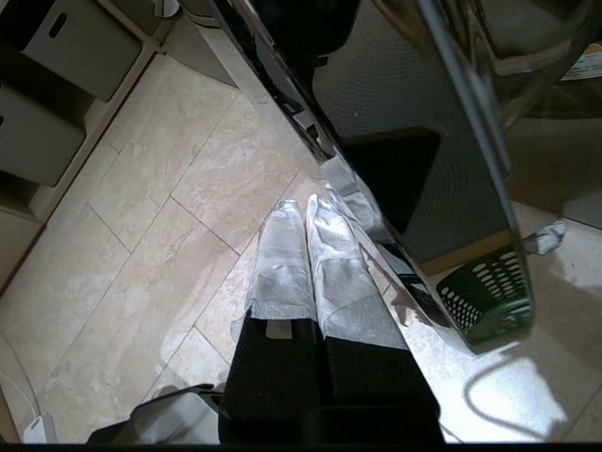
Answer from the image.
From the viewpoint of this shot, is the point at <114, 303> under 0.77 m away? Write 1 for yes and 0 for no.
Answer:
0
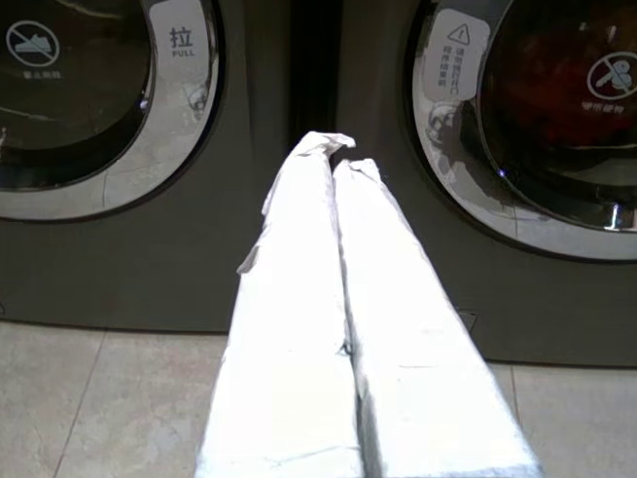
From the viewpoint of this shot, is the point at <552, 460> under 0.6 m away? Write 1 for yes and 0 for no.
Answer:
0
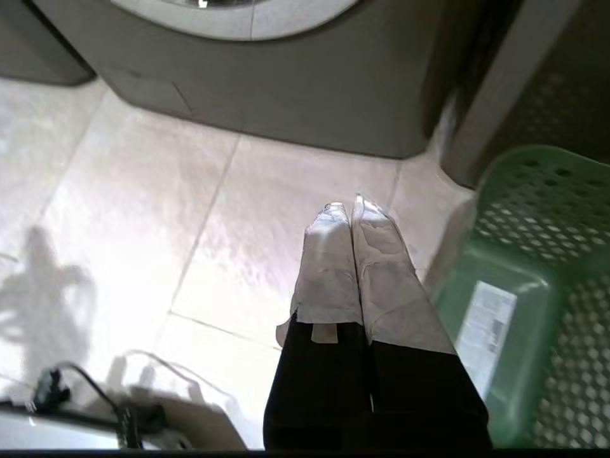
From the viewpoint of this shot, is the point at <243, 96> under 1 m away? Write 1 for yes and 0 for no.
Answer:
1
